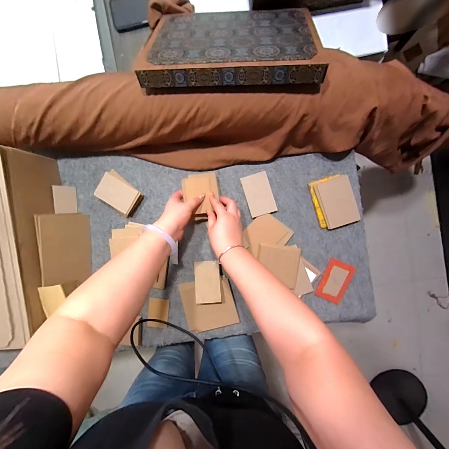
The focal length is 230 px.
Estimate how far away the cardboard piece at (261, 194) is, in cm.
59.9
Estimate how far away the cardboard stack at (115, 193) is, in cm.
59.8
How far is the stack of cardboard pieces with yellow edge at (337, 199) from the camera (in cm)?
58.3
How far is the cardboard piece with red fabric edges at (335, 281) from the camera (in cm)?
60.9
